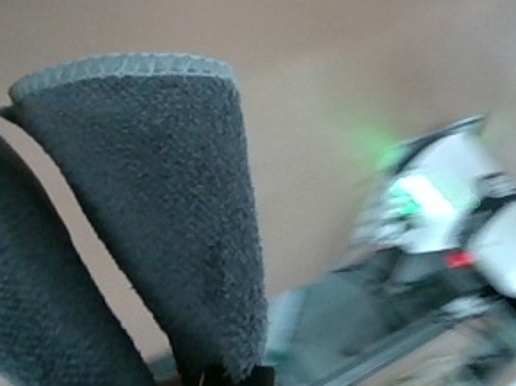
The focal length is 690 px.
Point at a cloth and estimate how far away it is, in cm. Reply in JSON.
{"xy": [152, 191], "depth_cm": 15.1}
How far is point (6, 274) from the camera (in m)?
0.150
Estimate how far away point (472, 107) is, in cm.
107.0
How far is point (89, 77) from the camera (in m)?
0.145
